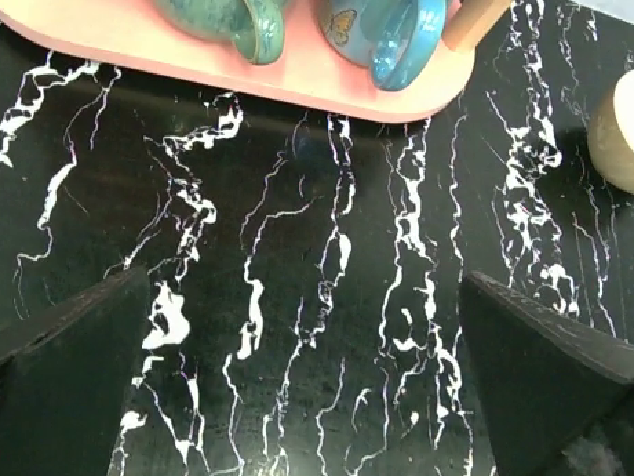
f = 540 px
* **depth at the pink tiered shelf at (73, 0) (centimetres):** 35.5
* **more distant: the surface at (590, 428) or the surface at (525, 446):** surface at (525, 446)
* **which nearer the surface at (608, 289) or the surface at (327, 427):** surface at (327, 427)
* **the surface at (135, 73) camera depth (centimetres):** 38.5
